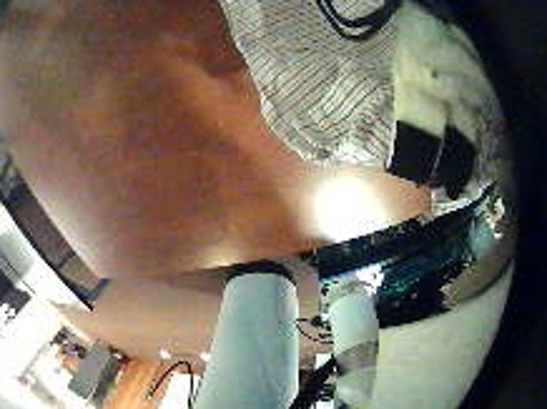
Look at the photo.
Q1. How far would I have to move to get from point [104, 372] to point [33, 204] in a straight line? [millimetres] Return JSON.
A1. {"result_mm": 4822}

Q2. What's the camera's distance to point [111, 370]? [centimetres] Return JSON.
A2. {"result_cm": 249.0}

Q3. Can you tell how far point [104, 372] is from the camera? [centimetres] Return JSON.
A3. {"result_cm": 225.4}

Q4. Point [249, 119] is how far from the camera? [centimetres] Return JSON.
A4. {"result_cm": 17.6}

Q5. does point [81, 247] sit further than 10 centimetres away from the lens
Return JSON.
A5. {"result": true}

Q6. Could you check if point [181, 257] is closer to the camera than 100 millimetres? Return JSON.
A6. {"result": false}

